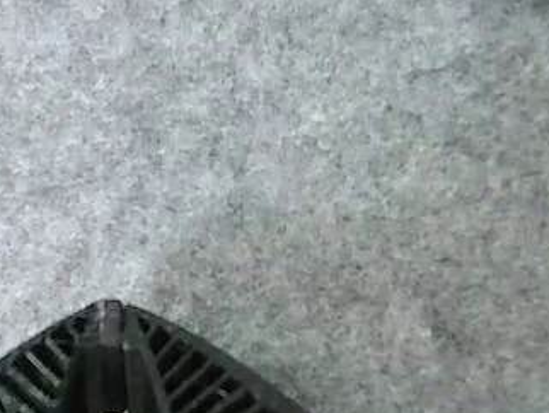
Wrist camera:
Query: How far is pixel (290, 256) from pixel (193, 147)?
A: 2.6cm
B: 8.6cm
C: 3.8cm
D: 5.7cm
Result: A
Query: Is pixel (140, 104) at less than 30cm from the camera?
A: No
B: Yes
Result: B
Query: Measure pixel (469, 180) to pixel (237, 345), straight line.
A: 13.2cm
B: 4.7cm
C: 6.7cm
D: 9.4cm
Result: B
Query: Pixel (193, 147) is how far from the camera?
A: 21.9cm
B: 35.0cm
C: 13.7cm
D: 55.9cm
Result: C
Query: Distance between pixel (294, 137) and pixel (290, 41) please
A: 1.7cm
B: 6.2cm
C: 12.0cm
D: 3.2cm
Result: A
